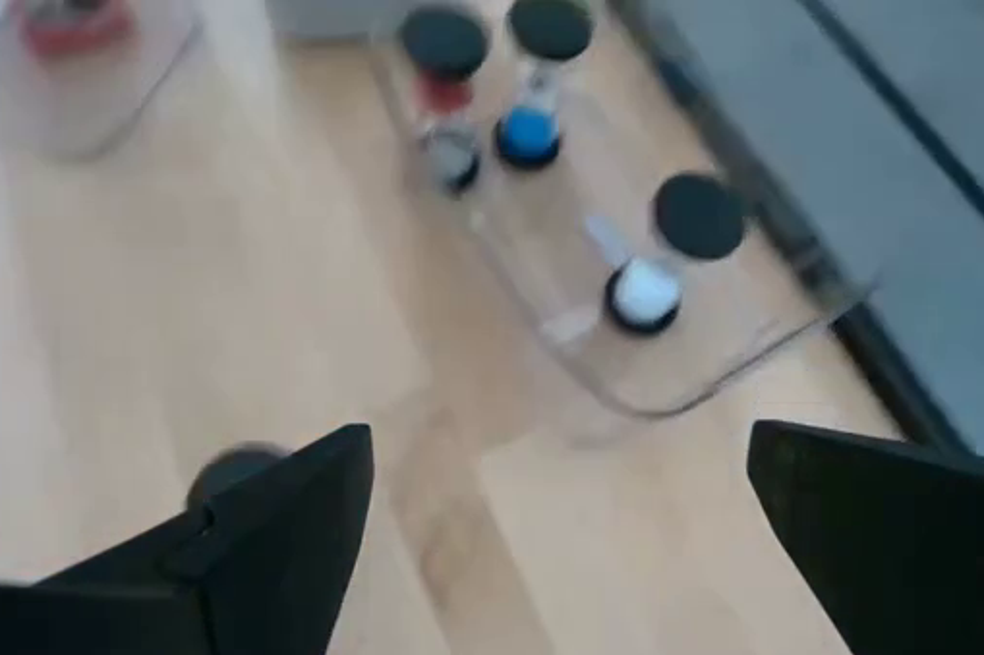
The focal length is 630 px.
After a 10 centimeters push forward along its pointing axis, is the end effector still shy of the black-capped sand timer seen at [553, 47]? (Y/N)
Y.
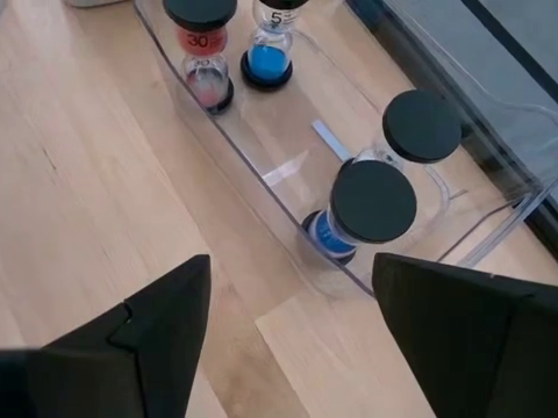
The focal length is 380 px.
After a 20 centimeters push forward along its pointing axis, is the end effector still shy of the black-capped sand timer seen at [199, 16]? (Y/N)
N.
